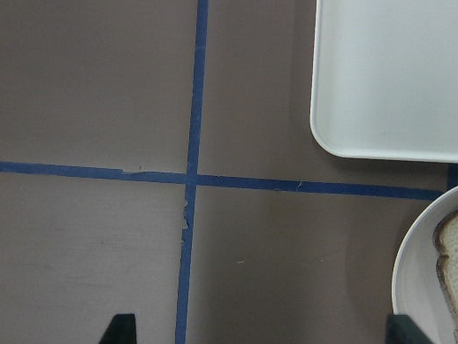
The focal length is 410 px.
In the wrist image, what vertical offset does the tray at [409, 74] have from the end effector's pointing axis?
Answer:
5.0 inches up
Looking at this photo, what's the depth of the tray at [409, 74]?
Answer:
14.7 inches
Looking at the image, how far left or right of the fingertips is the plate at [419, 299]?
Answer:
6.4 inches right
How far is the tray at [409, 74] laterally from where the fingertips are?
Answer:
6.0 inches right
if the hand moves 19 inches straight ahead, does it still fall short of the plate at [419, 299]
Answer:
no
